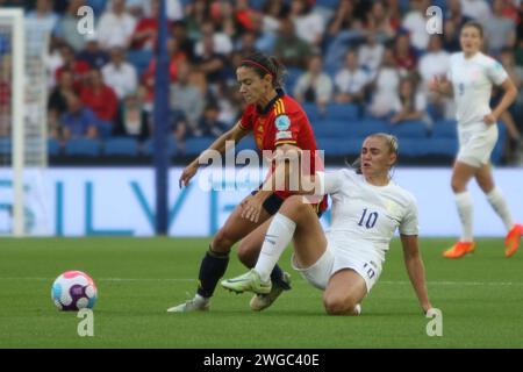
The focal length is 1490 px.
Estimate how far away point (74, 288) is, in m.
9.164
